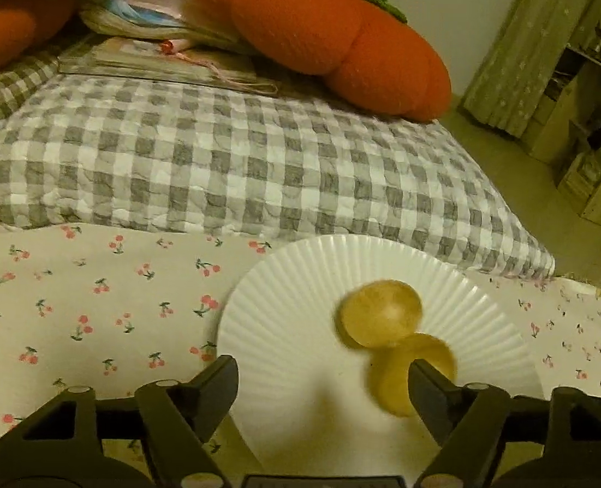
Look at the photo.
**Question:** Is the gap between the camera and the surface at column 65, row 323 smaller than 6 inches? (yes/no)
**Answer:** no

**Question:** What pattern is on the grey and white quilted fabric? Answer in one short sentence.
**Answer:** It has a checked pattern.

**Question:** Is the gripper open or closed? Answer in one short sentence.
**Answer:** The gripper is open.

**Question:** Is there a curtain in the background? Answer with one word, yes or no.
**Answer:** Yes

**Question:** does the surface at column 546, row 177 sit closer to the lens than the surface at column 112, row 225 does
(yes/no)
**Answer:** no

